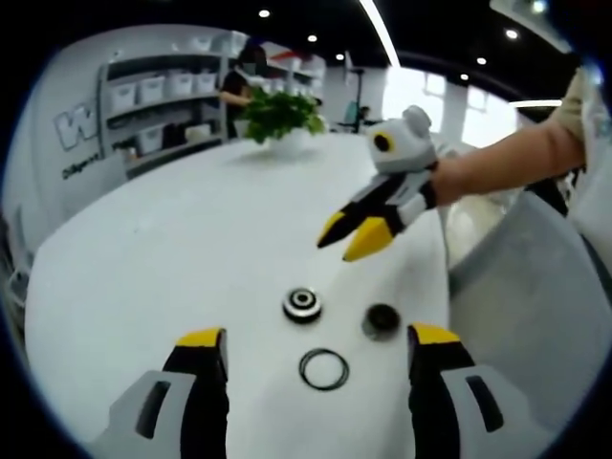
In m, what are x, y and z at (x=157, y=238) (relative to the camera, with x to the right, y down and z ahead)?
(-0.305, 0.008, 0.313)

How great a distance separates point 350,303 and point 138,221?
0.504 metres

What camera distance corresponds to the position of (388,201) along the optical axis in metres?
0.191

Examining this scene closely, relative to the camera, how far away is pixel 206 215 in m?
0.386

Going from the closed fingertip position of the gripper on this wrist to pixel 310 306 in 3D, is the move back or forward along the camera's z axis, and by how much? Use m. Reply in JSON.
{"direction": "forward", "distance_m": 0.091}

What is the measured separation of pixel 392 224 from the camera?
181mm

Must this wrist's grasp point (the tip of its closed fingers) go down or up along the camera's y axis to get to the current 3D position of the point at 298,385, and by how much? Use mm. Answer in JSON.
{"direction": "down", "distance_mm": 81}

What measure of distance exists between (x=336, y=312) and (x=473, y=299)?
21.1 cm

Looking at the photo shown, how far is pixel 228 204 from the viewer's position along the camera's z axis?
1.408 feet

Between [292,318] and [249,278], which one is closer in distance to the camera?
[292,318]

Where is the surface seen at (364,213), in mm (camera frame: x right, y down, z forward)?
(60, -25, 232)

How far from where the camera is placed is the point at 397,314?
0.640 feet

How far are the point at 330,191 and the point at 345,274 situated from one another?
11.11 inches

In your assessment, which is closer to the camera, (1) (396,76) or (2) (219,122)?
(2) (219,122)

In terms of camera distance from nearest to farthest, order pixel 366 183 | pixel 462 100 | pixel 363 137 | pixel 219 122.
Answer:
pixel 366 183, pixel 363 137, pixel 219 122, pixel 462 100

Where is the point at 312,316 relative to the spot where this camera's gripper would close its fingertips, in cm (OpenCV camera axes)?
(-0.5, 2.8, 8.7)

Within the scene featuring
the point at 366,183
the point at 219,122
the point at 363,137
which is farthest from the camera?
the point at 219,122

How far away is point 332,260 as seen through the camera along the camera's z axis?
0.966 feet

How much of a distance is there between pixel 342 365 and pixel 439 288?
182 millimetres

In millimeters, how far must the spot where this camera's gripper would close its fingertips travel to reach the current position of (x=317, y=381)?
87

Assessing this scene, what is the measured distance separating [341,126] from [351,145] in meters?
1.143

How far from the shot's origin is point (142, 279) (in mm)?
227

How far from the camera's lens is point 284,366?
0.165 metres

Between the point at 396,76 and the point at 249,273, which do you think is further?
the point at 396,76

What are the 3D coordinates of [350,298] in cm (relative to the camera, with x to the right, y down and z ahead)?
(4.6, 7.9, 23.9)

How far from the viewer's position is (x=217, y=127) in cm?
237.8

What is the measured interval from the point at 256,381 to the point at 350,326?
11.6 centimetres
